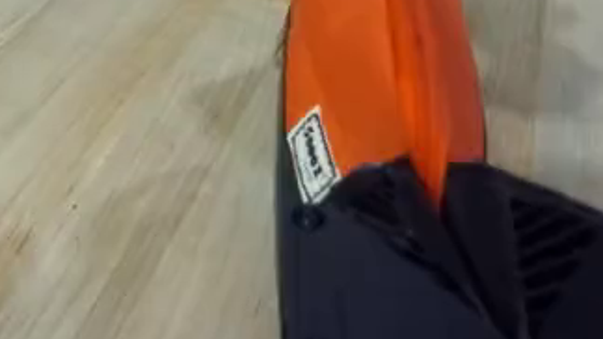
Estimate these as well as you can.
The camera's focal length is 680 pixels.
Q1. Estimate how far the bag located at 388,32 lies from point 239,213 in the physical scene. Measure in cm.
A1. About 10.3 centimetres.

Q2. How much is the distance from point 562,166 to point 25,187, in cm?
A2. About 24.1 centimetres.

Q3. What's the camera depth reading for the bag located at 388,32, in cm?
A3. About 22.6 centimetres.

